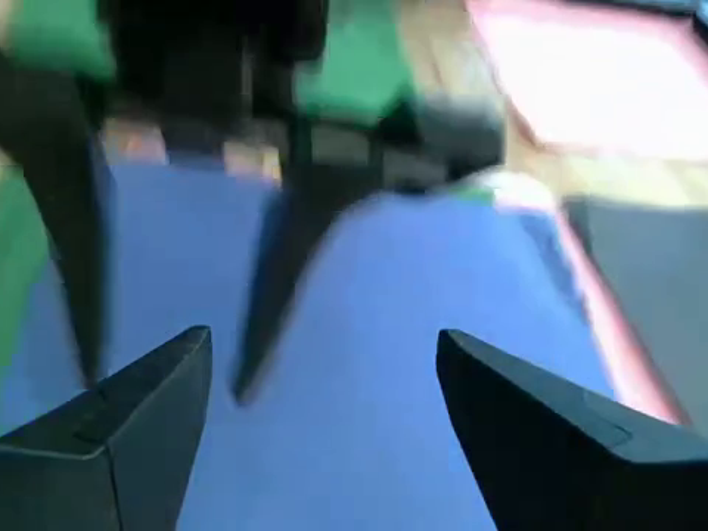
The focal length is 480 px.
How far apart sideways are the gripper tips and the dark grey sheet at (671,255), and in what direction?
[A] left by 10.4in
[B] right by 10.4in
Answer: [B]
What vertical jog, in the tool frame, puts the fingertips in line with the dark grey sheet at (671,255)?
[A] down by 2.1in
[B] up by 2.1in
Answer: [A]
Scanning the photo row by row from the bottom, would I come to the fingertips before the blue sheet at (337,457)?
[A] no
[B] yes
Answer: [A]
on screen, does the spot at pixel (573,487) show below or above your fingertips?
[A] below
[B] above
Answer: [A]
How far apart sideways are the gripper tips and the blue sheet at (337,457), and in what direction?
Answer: Right by 0.5in
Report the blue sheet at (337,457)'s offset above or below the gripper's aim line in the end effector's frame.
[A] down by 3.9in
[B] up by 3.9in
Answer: [A]
